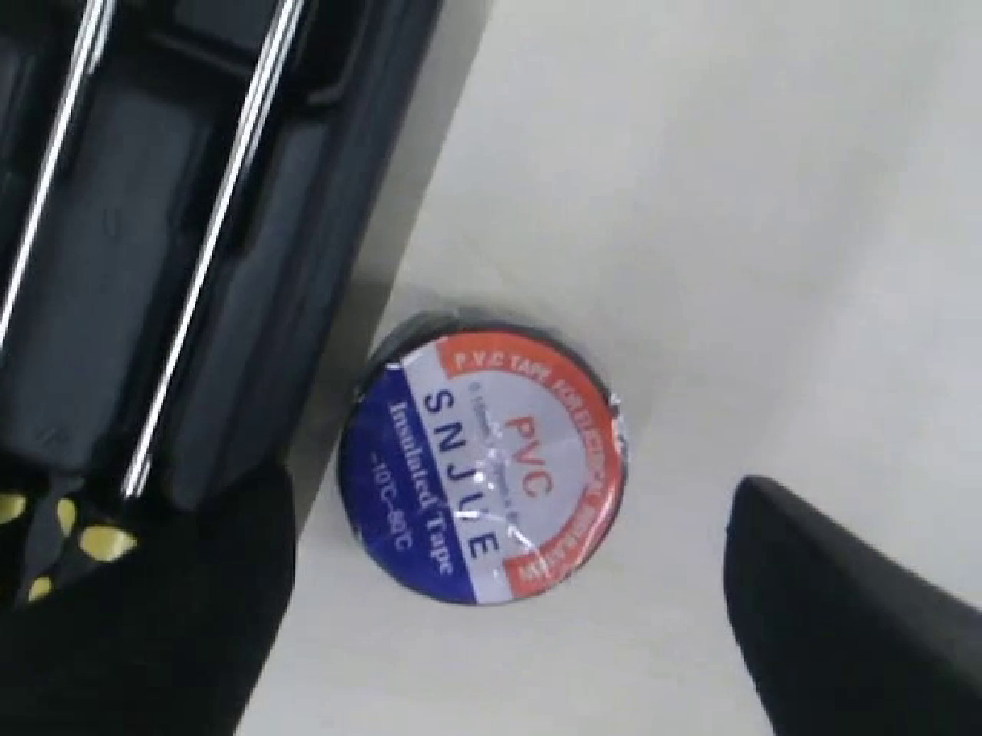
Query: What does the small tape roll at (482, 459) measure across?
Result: Roughly 5.0 centimeters
